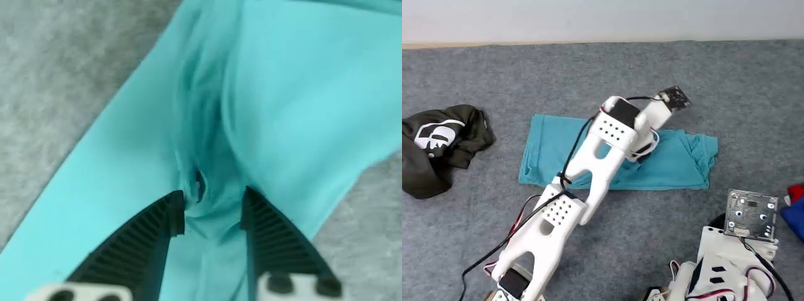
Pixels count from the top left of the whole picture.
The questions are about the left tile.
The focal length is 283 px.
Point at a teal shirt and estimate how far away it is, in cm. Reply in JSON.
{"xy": [302, 106], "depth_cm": 12.4}
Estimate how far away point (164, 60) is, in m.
0.138
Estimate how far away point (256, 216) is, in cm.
10.7
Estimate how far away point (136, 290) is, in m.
0.078
